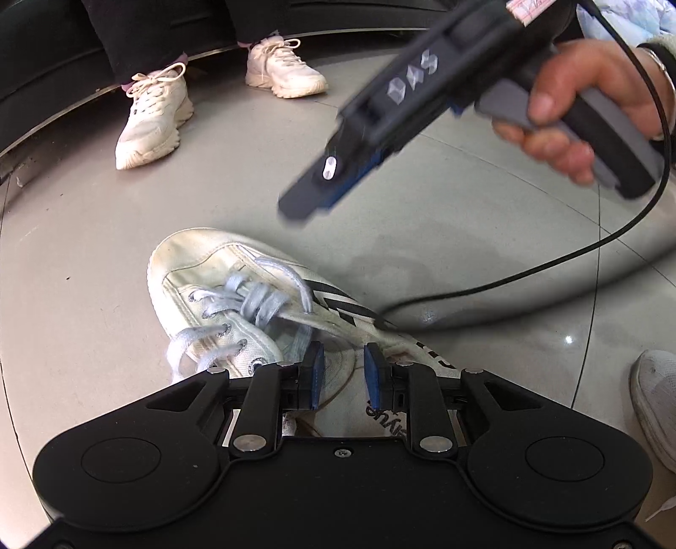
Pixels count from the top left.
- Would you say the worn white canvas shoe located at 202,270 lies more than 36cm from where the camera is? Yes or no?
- No
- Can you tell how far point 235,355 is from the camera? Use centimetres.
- Approx. 15.2cm
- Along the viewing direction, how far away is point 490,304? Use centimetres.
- Approx. 23.2cm
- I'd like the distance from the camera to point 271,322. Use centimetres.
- Approx. 17.1cm
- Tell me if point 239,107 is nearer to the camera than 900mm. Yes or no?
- Yes
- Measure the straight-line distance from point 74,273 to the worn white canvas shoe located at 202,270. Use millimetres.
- Approx. 181mm
